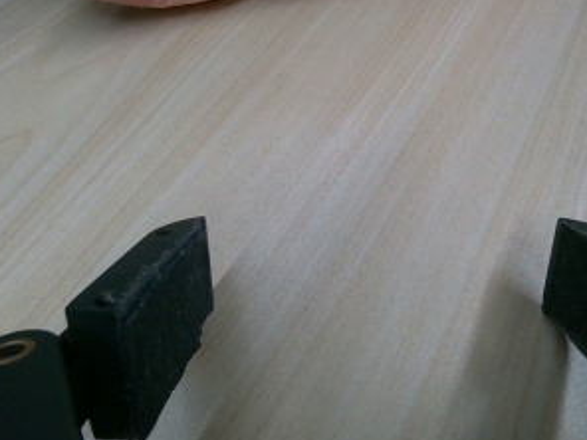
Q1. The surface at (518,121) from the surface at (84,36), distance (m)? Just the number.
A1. 0.148

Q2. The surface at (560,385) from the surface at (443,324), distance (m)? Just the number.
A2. 0.029

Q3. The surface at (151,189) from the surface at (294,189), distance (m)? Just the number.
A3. 0.040

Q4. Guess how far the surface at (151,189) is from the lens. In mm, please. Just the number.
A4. 125

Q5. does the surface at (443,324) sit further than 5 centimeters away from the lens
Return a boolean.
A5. True

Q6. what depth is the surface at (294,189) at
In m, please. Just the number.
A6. 0.121

